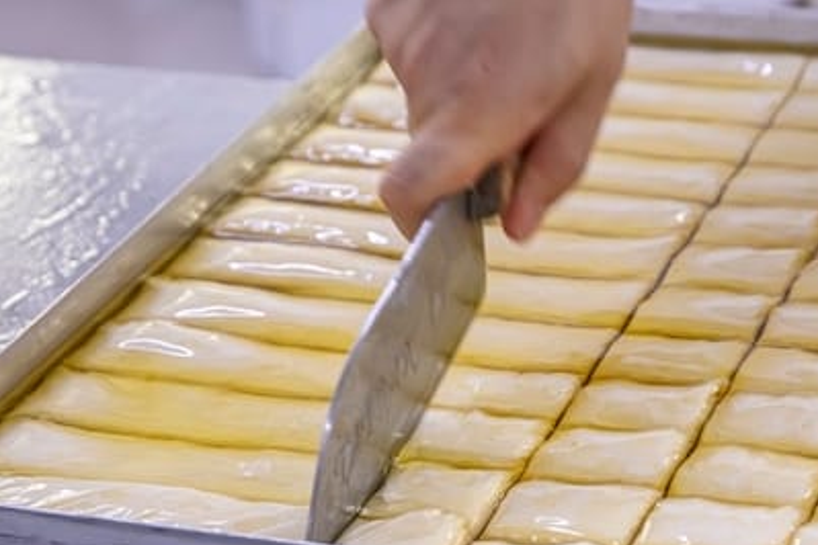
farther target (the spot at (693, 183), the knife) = spot at (693, 183)
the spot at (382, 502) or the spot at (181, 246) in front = spot at (382, 502)
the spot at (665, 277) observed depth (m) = 1.33
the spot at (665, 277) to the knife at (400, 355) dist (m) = 0.17
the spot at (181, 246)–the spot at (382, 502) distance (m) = 0.23
